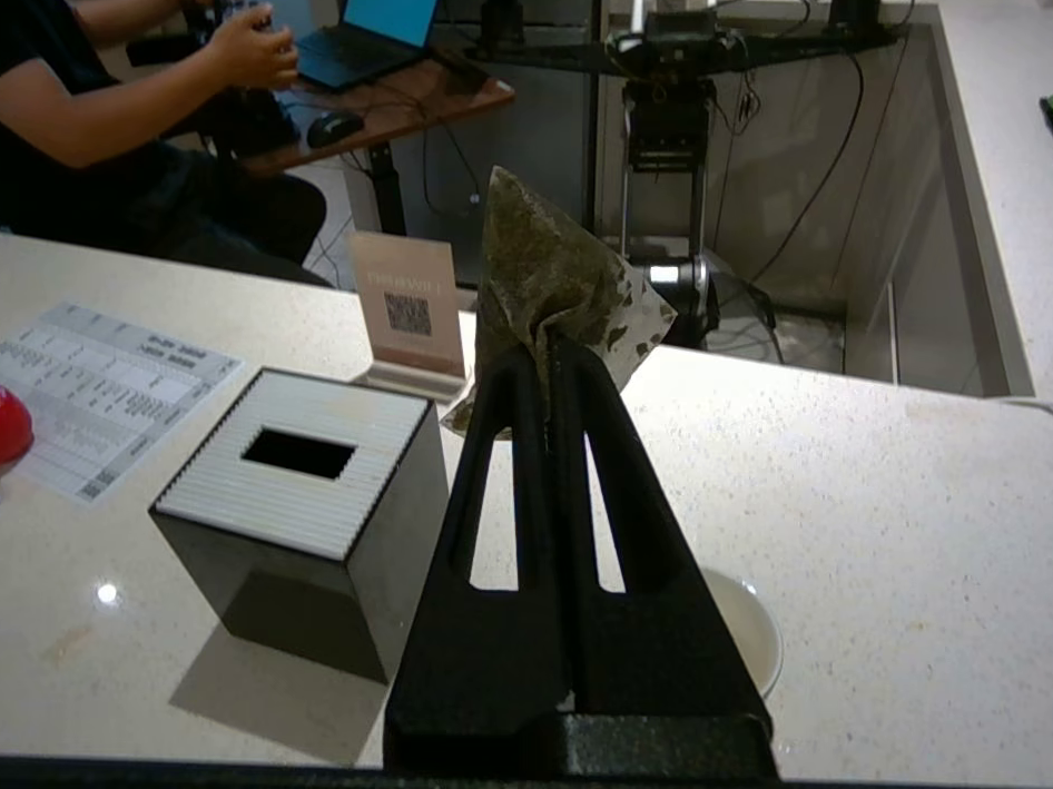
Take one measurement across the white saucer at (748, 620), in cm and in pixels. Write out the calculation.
Actual span ≈ 6.4 cm
Edges: (726, 574), (777, 679)
Span in the image = √((777 - 726)² + (679 - 574)²) = 117 px
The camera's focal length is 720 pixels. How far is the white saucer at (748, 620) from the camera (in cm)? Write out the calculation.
Depth = focal length × actual span / span in the image = 720 × 6.4 / 117 = 39.4 cm
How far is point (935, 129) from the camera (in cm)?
119.3
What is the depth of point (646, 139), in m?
1.31
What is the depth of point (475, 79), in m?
1.30
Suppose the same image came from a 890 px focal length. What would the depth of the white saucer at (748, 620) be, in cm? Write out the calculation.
Depth = focal length × actual span / span in the image = 890 × 6.4 / 117 = 48.7 cm
